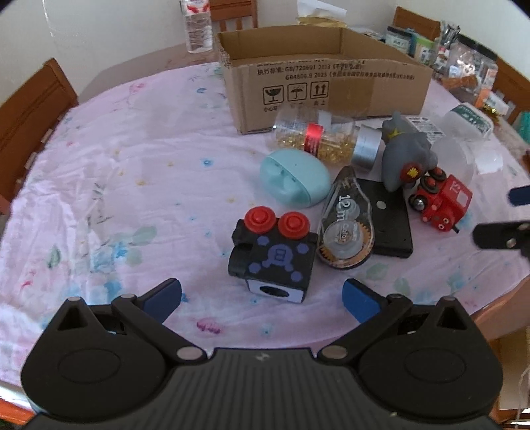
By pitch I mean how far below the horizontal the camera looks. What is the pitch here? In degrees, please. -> 53
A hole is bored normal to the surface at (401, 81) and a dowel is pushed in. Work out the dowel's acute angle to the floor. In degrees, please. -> 1
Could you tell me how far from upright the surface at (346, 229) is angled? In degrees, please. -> 80
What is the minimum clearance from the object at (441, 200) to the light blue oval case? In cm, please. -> 6.7
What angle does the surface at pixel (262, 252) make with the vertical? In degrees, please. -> 88
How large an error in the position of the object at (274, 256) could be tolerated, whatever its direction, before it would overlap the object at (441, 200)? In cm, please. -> 9.0
